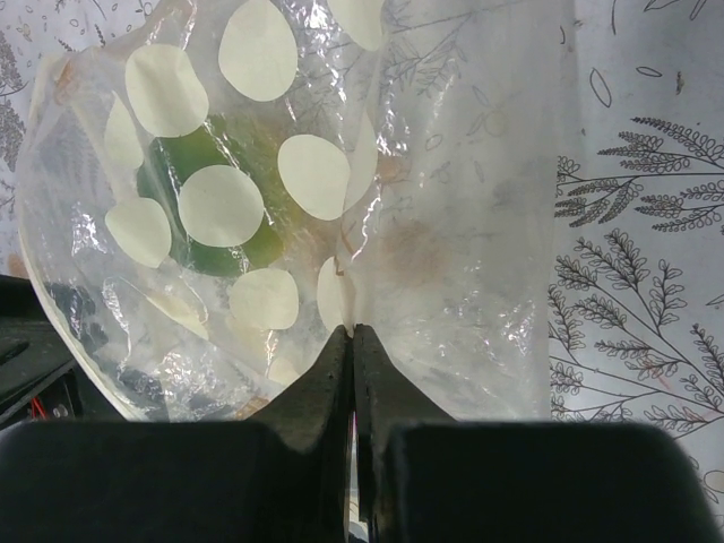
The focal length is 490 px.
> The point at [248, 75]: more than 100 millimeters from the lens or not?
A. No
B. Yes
B. Yes
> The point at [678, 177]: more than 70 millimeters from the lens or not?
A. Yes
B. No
A. Yes
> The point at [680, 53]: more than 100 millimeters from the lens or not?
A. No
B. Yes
B. Yes
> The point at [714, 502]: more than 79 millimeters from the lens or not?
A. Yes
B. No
A. Yes
